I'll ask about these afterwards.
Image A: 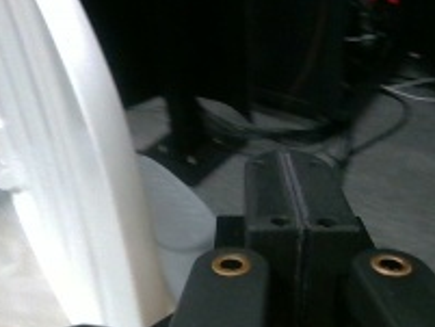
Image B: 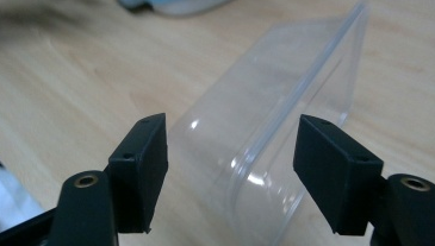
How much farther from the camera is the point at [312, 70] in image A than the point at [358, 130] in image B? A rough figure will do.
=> 4 feet.
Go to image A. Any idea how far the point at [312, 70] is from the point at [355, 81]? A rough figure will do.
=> Approx. 1 foot.
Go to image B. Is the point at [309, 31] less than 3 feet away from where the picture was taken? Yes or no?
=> Yes.
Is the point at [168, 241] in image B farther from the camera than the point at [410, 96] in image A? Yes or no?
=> No.
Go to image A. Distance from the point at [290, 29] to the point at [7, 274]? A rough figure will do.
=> Approx. 4 feet.
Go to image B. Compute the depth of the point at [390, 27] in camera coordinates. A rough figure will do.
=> Approx. 1 foot.
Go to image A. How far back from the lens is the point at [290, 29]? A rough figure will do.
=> Approx. 5 feet.
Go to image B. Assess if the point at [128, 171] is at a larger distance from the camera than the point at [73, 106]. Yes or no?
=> No.
